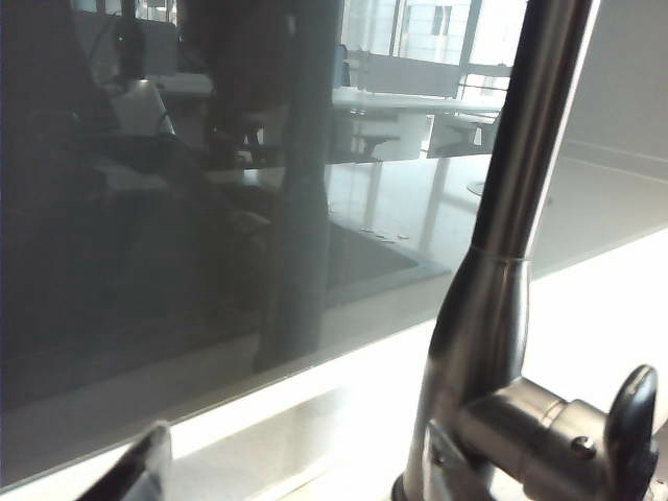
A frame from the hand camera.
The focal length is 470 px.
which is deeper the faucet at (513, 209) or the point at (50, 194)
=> The faucet at (513, 209)
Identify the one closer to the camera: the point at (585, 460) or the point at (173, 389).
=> The point at (585, 460)
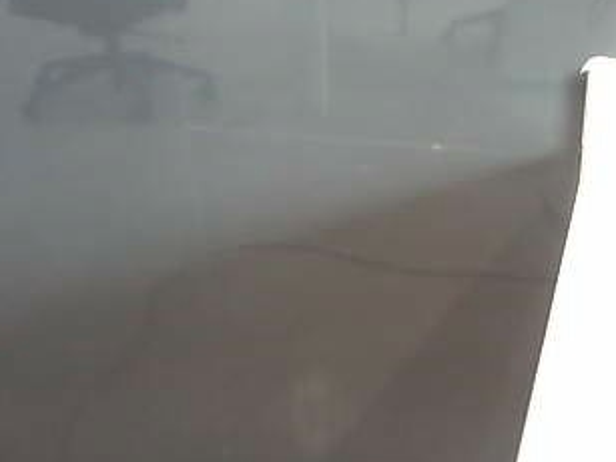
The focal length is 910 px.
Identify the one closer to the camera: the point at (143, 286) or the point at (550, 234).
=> The point at (550, 234)
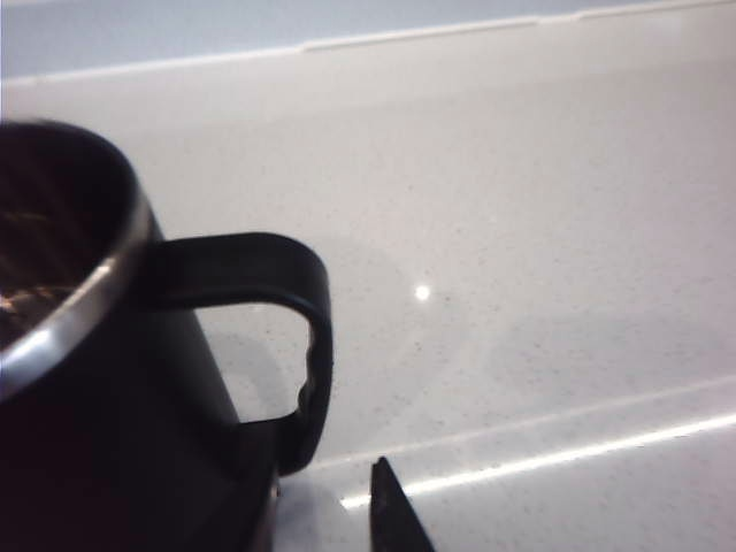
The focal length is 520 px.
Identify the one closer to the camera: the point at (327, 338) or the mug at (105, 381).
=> The mug at (105, 381)
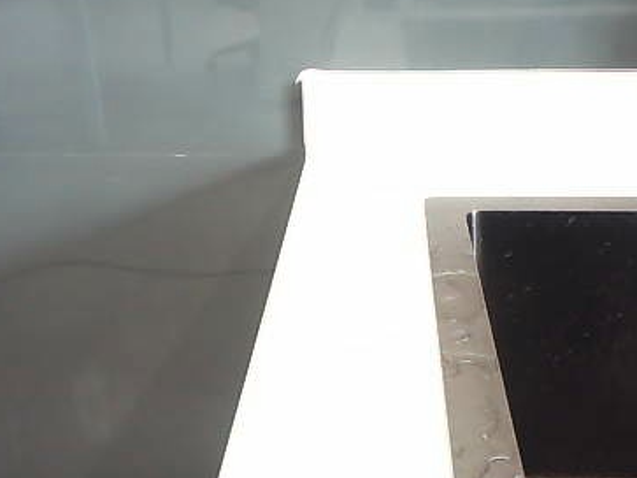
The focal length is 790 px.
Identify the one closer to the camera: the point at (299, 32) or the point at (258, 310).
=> The point at (299, 32)
